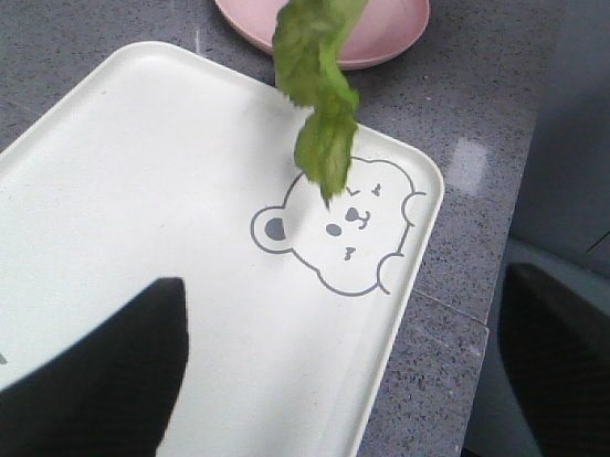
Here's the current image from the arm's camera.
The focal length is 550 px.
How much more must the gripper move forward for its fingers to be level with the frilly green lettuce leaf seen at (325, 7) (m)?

0.164

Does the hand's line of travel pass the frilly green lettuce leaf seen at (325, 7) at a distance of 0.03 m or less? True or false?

false

